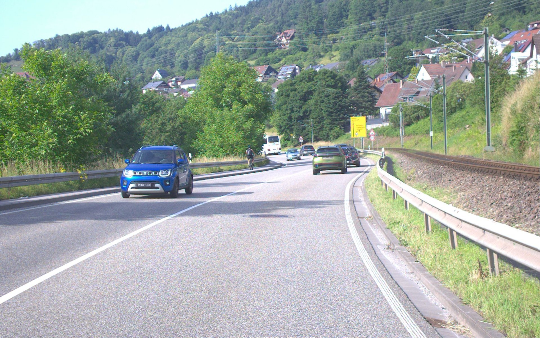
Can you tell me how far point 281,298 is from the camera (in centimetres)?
943

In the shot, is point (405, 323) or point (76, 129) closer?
point (405, 323)

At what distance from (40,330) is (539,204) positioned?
9.78m

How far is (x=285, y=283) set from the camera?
412 inches

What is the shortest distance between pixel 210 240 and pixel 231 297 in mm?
5408

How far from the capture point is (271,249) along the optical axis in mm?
13734

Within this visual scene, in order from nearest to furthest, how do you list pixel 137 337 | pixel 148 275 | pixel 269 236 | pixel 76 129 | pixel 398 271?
pixel 137 337 → pixel 148 275 → pixel 398 271 → pixel 269 236 → pixel 76 129

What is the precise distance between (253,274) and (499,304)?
3.60 metres

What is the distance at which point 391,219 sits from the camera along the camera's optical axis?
59.4ft

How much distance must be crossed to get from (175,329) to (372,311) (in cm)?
195

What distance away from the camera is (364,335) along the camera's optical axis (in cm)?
776

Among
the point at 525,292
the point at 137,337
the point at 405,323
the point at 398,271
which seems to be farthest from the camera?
the point at 398,271

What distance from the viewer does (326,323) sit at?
321 inches

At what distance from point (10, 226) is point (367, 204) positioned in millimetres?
9472

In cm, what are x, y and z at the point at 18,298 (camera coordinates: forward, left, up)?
(916, 237, -126)

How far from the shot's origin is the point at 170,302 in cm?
916

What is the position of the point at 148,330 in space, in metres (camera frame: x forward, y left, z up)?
(7.82, 0.97, -1.33)

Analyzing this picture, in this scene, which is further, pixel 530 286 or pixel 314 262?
pixel 314 262

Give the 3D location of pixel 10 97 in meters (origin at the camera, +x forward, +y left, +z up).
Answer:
(35.65, 9.54, 2.49)

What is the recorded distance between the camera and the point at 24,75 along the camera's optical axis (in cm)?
3661

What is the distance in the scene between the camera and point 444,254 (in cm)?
1200

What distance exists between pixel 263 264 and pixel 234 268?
486 mm

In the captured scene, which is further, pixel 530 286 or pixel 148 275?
pixel 148 275
